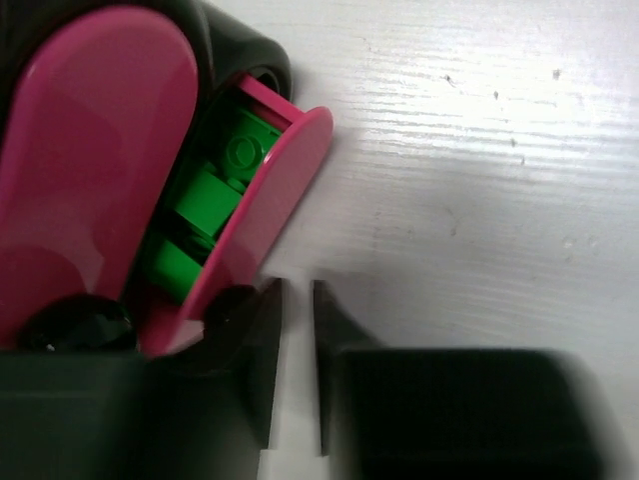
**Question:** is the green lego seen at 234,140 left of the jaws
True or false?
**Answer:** true

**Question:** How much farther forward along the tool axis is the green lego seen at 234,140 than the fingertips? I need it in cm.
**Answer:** 2.7 cm

